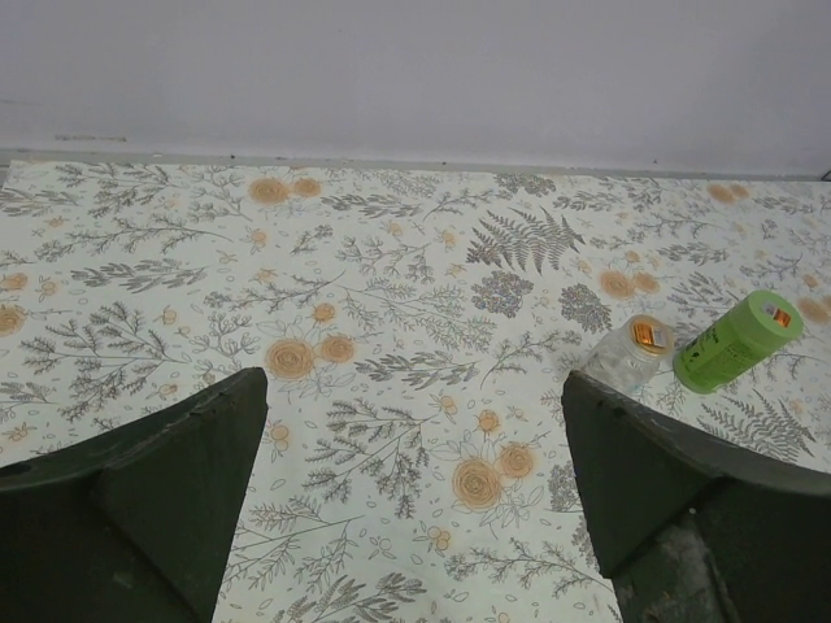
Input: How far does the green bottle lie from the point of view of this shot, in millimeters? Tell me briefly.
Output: 412mm or so.
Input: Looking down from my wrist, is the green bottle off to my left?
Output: nope
